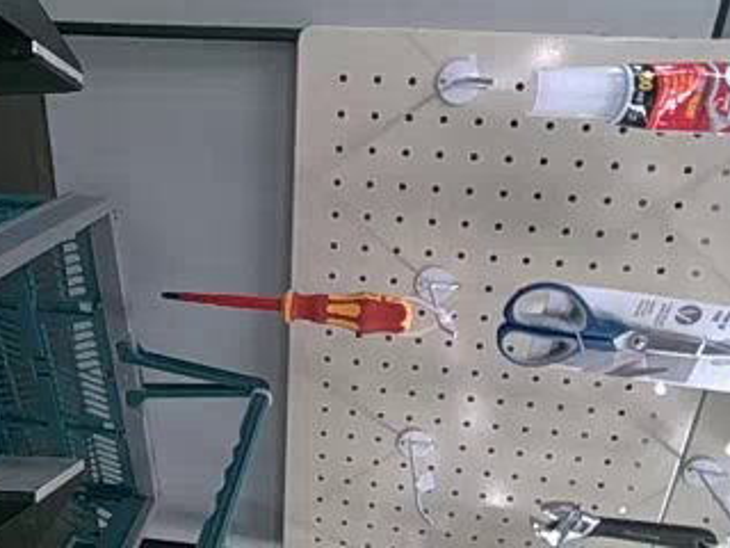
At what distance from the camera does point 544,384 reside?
493mm

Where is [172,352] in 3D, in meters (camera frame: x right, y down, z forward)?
(-0.216, 0.088, 0.537)

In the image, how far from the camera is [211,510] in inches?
23.78

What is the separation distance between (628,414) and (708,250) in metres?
0.170

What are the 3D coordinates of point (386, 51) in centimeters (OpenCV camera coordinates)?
(1.7, -18.4, 41.2)

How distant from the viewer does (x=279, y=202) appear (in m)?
0.477

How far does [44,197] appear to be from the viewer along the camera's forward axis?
31.7cm

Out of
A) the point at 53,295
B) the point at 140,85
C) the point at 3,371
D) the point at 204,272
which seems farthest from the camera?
the point at 204,272

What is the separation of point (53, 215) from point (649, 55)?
1.469 feet

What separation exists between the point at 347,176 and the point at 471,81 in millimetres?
128

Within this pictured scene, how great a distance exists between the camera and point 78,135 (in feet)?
1.524

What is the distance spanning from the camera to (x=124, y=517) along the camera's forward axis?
0.425m

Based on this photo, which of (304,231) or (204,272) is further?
(204,272)

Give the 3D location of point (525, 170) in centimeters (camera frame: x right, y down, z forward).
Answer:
(13.5, -8.8, 43.4)

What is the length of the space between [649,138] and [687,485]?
353mm

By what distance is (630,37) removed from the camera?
1.326 feet

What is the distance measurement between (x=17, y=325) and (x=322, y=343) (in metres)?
0.265

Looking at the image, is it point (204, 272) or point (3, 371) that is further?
point (204, 272)

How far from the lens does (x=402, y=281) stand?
18.42 inches

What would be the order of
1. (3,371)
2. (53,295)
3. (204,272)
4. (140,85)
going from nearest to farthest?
(53,295)
(3,371)
(140,85)
(204,272)

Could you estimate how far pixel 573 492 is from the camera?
1.736ft

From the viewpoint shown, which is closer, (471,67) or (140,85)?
(471,67)

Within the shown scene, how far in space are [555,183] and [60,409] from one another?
1.539 ft
